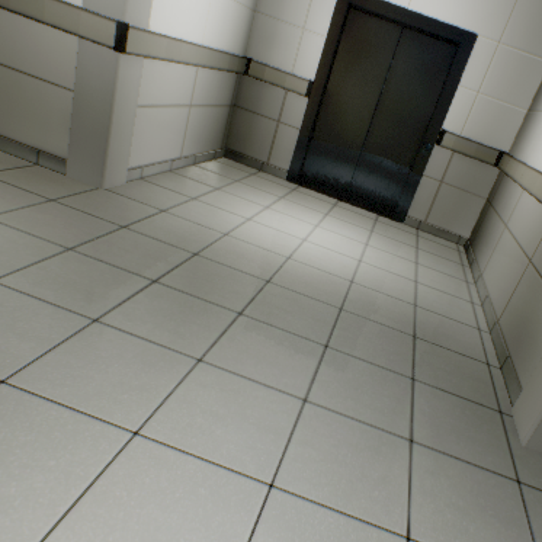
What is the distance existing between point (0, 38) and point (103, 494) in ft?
11.1

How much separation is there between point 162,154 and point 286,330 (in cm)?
254

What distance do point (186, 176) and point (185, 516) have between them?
3631 mm

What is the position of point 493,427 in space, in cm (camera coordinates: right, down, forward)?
(112, 79, 218)

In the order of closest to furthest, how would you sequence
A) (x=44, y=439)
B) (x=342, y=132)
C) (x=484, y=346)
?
(x=44, y=439)
(x=484, y=346)
(x=342, y=132)

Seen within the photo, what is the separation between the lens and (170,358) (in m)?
2.11

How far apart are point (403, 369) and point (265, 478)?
3.74ft

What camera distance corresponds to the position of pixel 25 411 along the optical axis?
1684mm

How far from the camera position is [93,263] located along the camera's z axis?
2689 millimetres

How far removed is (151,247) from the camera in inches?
120

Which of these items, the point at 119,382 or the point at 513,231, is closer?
the point at 119,382

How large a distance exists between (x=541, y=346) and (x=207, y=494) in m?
1.87

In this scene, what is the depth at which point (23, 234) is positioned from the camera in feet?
9.16

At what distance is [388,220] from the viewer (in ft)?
17.6

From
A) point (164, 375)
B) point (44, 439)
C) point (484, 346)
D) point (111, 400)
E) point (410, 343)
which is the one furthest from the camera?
point (484, 346)

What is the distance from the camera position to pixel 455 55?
463 centimetres

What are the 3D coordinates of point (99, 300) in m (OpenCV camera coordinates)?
(-0.79, 0.14, 2.39)

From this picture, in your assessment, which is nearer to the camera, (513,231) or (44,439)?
(44,439)

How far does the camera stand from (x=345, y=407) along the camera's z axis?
206 centimetres

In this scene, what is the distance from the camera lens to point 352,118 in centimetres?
529

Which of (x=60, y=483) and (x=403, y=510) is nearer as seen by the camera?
(x=60, y=483)

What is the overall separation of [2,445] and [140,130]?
9.57 ft

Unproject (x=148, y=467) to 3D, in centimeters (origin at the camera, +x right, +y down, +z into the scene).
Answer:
(-38, 64, 158)
